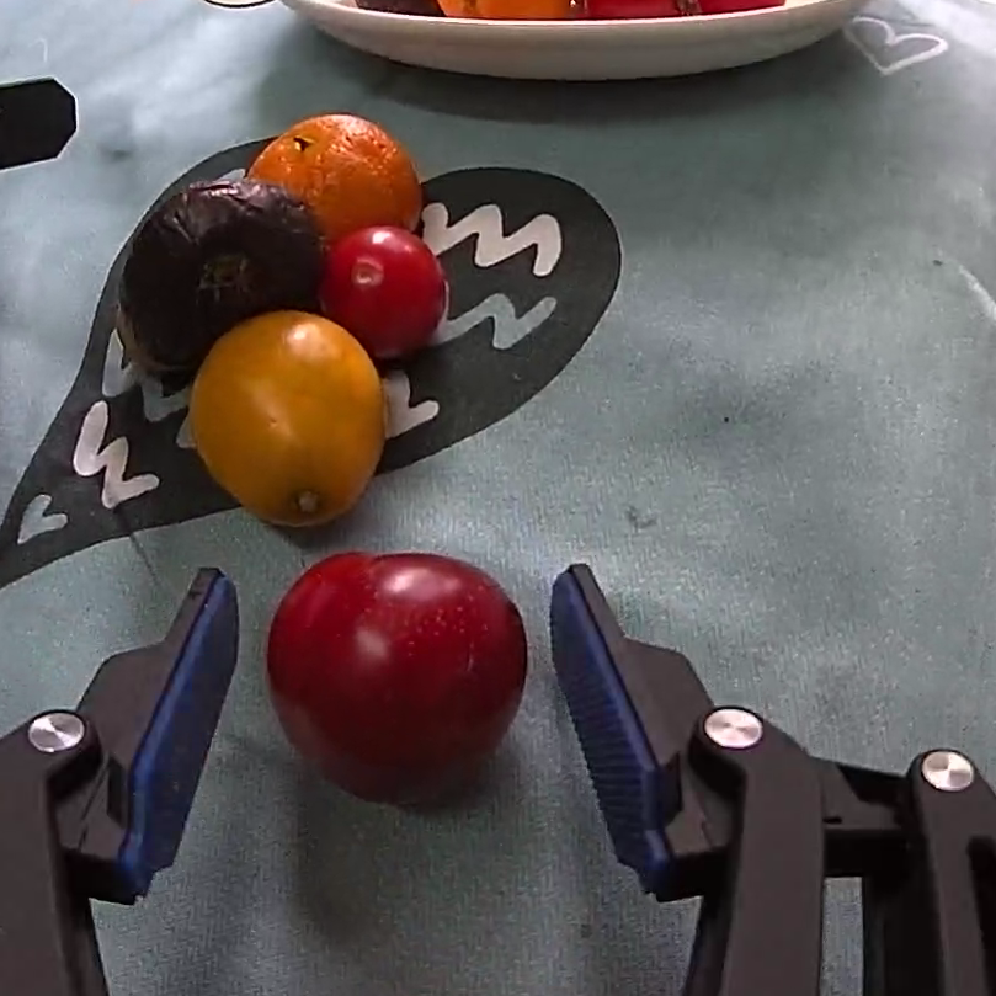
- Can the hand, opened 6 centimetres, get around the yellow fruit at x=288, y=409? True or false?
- true
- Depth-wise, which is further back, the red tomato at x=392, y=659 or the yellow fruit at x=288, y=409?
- the yellow fruit
